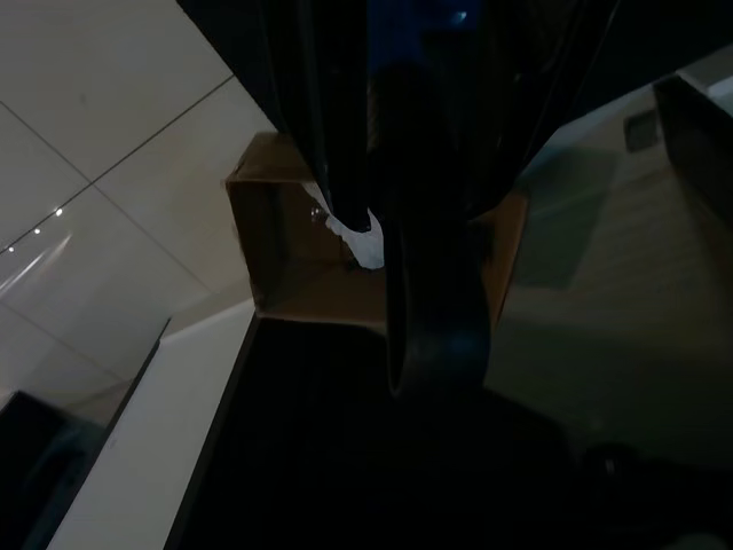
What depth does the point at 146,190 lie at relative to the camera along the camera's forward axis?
848 millimetres

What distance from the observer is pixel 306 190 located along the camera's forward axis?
809mm

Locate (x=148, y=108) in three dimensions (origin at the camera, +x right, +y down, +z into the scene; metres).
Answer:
(-0.358, -0.291, 0.749)

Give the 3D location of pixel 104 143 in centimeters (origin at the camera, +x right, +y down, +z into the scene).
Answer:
(-45.8, -24.8, 79.7)

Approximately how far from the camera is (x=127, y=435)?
795 mm

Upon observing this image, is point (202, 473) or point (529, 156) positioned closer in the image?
point (529, 156)

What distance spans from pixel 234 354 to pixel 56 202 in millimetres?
476

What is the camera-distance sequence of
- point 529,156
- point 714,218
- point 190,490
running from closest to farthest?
point 529,156 → point 190,490 → point 714,218

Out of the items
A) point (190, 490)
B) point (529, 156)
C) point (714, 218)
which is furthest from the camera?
point (714, 218)

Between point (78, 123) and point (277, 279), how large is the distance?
0.43 meters

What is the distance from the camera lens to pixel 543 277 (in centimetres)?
91.9

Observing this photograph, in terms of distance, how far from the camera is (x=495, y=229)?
80.3 cm

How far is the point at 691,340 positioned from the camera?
98.1cm

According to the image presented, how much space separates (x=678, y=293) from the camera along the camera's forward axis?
2.976 feet

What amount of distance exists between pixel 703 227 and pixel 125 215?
1.08 meters

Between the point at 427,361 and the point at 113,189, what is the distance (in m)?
0.94

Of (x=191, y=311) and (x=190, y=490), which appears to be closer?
(x=190, y=490)

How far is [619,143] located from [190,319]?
87.9 centimetres

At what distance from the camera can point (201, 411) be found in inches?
28.57

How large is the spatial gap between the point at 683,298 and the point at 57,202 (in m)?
1.25

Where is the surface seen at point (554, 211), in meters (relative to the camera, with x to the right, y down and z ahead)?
(0.346, -0.134, 0.832)

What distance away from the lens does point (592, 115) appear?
0.72 meters
